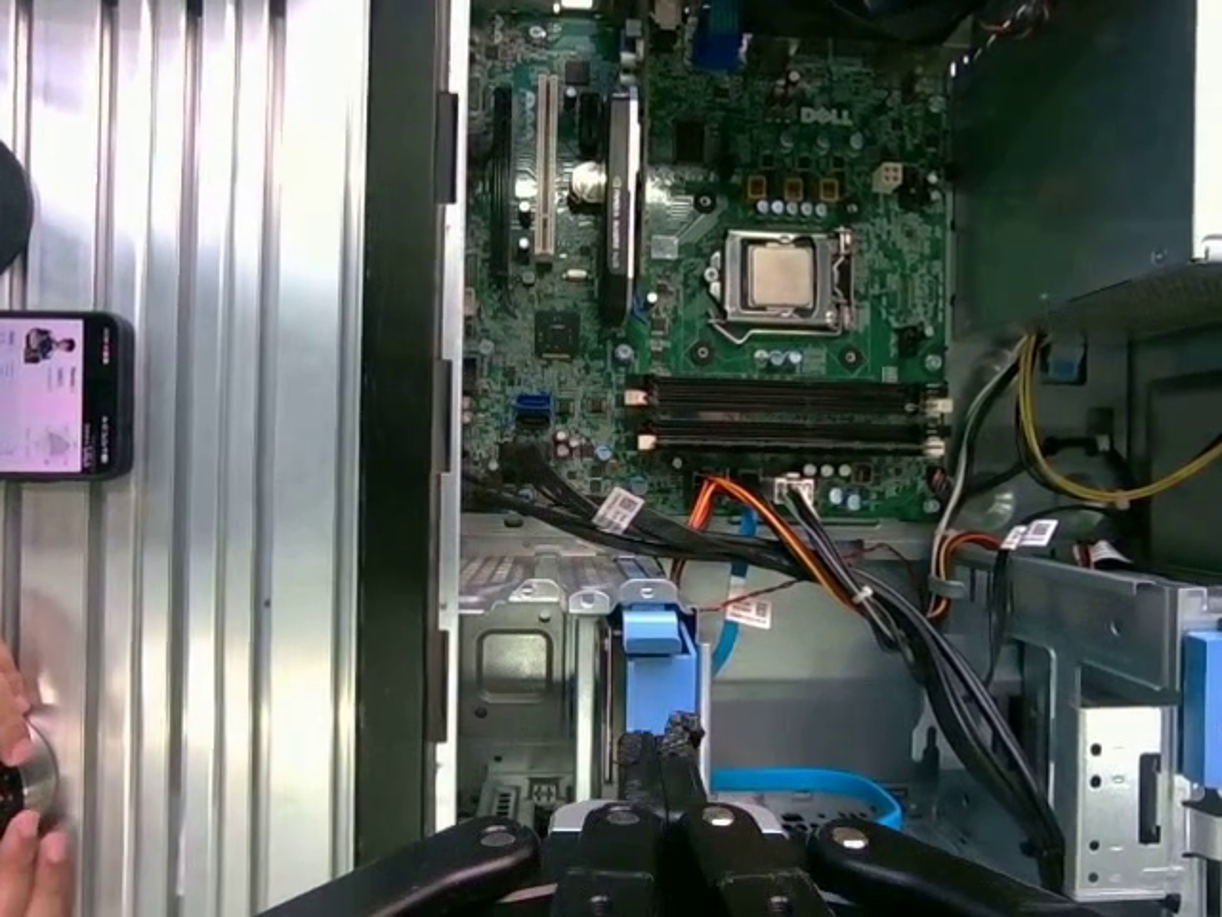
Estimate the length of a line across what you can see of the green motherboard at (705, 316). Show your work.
Real size ≈ 20.1 cm
Opposite edges: (701, 474), (712, 70)
Apparent size = sqrt((712 - 701)^2 + (474 - 70)^2) = 404 px
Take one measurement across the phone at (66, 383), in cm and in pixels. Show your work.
Real size ≈ 7.8 cm
Opposite edges: (66, 312), (66, 478)
Apparent size = 478 - 312 = 166 px
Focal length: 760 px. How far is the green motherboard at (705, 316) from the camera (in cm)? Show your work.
Depth = focal length * real size / apparent size = 760 * 20.1 / 404 = 37.8 cm
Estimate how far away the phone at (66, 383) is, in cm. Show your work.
Depth = focal length * real size / apparent size = 760 * 7.8 / 166 = 35.7 cm
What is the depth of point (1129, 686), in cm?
25.6
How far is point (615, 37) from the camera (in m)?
0.37
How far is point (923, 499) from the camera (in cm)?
38.0
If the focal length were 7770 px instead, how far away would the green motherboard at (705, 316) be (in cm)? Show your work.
Depth = focal length * real size / apparent size = 7770 * 20.1 / 404 = 386.6 cm
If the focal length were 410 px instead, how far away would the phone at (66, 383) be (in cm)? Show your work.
Depth = focal length * real size / apparent size = 410 * 7.8 / 166 = 19.3 cm
